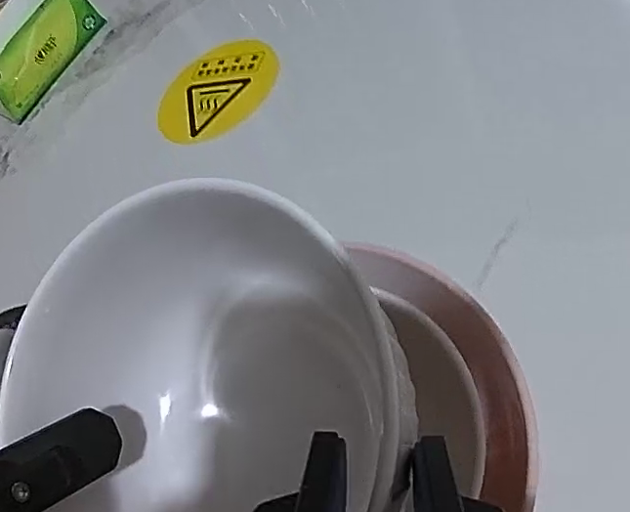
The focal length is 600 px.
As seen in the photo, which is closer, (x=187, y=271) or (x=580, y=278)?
(x=187, y=271)

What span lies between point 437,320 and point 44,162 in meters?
0.406

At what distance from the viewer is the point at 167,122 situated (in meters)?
0.419

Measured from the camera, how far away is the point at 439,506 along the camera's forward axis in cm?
8.9

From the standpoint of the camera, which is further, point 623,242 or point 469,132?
point 469,132

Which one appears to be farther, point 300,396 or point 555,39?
point 555,39

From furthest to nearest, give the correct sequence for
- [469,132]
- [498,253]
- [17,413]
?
[469,132]
[498,253]
[17,413]

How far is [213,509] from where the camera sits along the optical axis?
0.545 feet

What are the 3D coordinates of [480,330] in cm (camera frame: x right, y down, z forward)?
(4.9, 2.2, 17.1)

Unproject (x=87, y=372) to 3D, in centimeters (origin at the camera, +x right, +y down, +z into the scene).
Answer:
(-6.8, 3.3, 16.6)

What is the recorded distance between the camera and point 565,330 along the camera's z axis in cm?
24.0

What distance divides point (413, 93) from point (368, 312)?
0.813 feet

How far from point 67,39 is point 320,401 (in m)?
0.502

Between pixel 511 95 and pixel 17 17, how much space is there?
462mm

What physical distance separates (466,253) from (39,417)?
20.0 cm

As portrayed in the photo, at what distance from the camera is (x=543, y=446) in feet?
0.727

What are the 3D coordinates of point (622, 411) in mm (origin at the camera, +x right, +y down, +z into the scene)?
(124, 63, 214)

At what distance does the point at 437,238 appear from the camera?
0.287m

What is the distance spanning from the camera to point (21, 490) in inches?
4.85

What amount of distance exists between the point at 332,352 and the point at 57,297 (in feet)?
0.259

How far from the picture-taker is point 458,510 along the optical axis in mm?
88

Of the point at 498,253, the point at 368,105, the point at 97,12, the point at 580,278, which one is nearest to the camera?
the point at 580,278

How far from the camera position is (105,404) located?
169 mm
